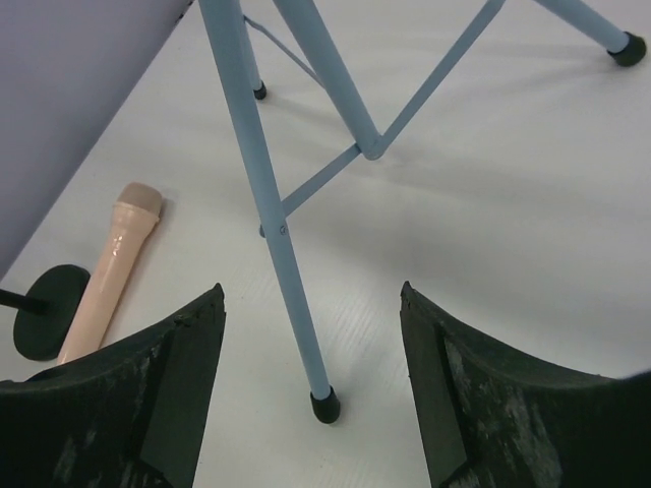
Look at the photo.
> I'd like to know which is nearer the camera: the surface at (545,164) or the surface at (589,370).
surface at (589,370)
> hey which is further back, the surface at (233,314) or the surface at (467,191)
surface at (233,314)
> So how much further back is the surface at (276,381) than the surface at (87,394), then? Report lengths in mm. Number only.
259
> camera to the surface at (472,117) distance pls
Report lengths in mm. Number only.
342
